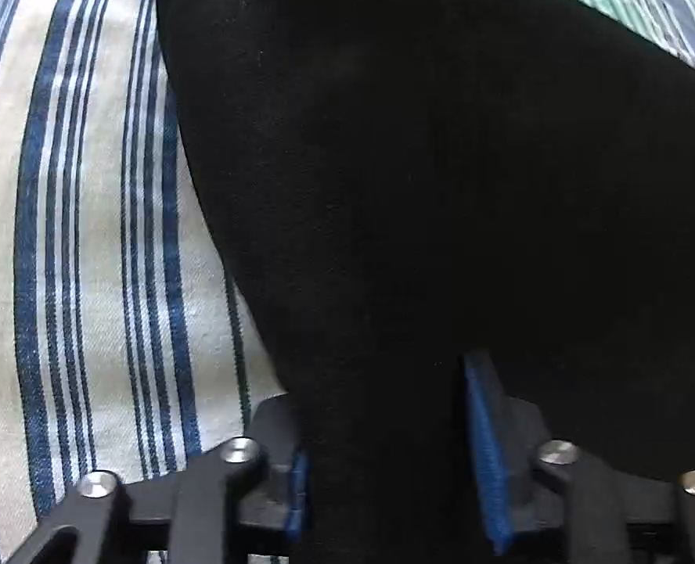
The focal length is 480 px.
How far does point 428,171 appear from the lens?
12.3 centimetres

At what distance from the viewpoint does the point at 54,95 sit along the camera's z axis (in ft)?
0.383

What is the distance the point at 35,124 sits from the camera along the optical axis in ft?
0.371

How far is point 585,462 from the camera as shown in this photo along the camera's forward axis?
7.4 cm

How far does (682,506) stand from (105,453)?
0.405 ft

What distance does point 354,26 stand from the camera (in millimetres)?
120

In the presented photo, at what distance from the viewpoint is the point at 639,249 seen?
0.469 ft

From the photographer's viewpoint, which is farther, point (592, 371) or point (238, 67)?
point (592, 371)

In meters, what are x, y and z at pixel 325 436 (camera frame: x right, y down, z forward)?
(-0.005, 0.034, 0.103)

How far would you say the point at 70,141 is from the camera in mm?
117

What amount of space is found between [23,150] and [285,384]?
0.317 feet

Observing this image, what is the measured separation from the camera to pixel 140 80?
0.128 m

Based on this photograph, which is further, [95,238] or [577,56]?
[577,56]

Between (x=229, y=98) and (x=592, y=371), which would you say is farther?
(x=592, y=371)

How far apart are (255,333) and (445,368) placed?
5.0cm

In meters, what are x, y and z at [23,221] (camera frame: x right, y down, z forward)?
(-0.087, -0.013, 0.108)

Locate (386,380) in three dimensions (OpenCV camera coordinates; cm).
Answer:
(0.8, 2.2, 10.8)

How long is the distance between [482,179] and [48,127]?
126mm

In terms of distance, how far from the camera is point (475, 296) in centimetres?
12.4

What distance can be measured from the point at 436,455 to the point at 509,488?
1.41 inches

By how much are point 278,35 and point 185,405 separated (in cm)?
9.7
